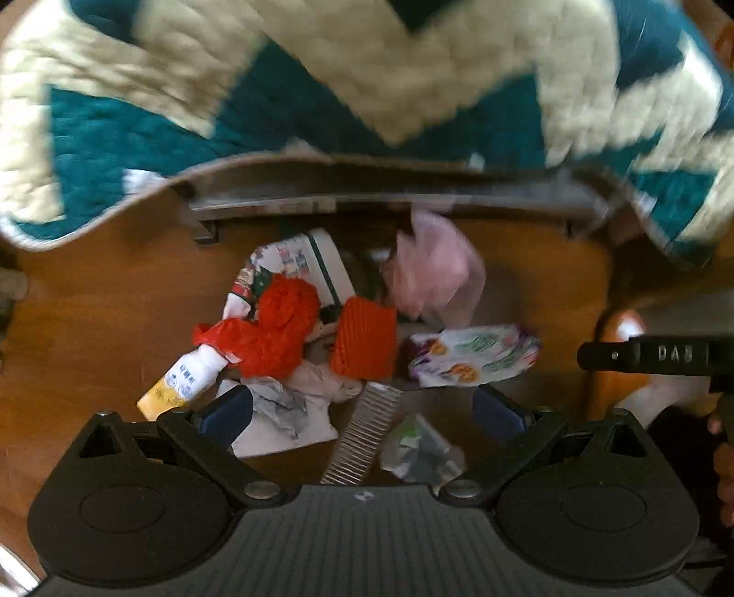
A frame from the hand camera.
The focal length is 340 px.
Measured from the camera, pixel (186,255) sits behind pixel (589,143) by 20.8 centimeters.
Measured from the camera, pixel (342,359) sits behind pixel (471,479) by 30.4 centimeters.
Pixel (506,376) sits 39.1 centimeters from the camera.
